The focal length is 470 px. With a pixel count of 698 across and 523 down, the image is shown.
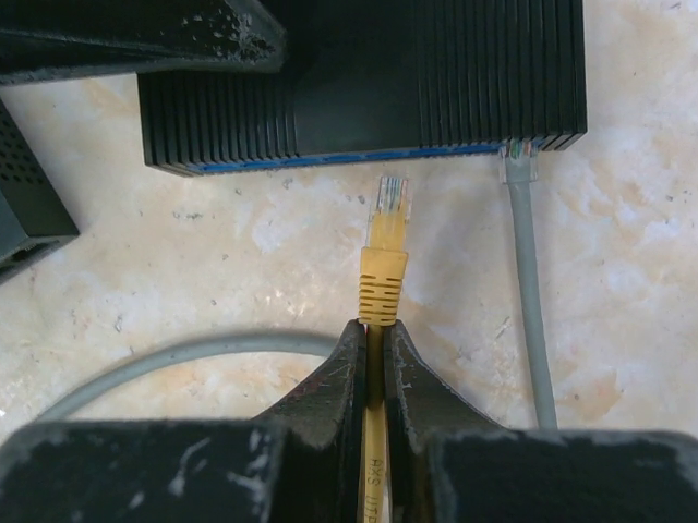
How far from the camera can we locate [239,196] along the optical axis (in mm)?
182

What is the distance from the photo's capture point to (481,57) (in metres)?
0.138

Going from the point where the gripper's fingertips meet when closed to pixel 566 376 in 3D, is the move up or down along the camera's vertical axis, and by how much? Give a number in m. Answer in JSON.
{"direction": "down", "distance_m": 0.021}

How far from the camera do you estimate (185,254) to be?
18.6 cm

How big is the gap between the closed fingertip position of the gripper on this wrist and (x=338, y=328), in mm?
33

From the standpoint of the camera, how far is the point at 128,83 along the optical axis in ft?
0.610

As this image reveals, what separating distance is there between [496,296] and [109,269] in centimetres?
14.9

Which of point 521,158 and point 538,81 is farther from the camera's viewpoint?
point 521,158

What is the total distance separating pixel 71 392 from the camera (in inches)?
7.75

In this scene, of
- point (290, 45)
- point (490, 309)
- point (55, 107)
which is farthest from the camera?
point (55, 107)

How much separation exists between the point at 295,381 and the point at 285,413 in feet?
0.353

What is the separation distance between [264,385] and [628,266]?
142 mm

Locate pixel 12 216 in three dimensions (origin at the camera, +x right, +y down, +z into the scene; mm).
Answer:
(-113, -15, 169)

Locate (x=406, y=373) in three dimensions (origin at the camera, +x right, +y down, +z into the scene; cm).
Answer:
(1.2, 2.3, 9.8)

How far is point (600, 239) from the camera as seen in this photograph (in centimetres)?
16.1

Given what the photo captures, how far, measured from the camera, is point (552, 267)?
16.4 centimetres

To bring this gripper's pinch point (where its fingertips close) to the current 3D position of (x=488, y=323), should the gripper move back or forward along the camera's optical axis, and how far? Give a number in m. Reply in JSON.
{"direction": "forward", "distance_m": 0.021}

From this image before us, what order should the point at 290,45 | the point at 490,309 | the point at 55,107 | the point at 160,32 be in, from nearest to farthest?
the point at 160,32, the point at 290,45, the point at 490,309, the point at 55,107

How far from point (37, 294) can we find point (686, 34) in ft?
0.856

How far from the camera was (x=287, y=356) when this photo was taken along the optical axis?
0.183m

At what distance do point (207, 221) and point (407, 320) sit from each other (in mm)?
84

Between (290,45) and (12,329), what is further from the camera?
(12,329)

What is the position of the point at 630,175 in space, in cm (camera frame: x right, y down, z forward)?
(10.0, -3.0, 15.8)

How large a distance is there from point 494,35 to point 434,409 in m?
0.114

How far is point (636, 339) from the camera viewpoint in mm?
161

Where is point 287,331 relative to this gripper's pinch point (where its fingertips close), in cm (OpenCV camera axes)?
(-3.3, 0.5, 3.3)
